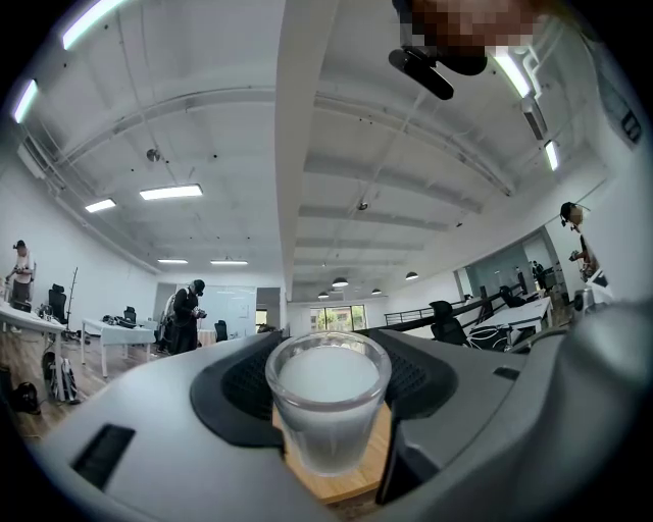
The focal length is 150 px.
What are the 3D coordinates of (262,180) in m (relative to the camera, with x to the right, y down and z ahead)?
(-1.304, -1.607, 2.865)

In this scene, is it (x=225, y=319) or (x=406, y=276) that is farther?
(x=406, y=276)

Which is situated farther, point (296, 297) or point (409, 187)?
point (296, 297)

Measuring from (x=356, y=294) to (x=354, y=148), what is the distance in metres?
7.27

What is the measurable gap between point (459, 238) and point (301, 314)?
8104 millimetres

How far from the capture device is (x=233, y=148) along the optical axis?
2.05 metres

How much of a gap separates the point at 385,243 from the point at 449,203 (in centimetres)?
279.6

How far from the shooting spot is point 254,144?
6.825 feet

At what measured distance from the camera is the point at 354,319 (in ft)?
26.21

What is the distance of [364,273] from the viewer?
7988mm

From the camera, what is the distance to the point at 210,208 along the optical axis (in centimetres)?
330.4

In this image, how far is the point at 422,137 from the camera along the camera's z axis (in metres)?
1.86

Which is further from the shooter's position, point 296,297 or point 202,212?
point 296,297

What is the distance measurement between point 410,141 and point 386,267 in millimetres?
6259

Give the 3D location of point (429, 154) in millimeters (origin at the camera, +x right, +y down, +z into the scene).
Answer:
(2010, -2033, 2335)

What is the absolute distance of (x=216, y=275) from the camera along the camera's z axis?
17.305 ft

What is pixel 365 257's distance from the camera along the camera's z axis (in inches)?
261.22
